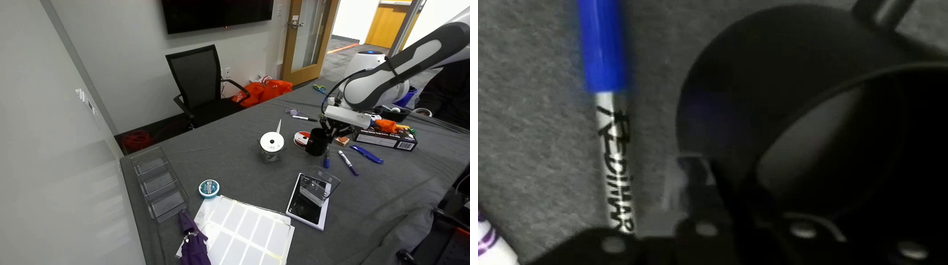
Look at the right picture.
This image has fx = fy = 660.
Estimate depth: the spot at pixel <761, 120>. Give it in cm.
15.2 centimetres
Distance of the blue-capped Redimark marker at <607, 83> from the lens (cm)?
25.3 centimetres
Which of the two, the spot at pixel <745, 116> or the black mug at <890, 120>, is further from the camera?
the black mug at <890, 120>
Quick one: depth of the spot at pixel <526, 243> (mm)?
282 millimetres
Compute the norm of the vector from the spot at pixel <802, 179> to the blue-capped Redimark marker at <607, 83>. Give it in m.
0.082 metres
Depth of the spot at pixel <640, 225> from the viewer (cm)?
29.0 centimetres
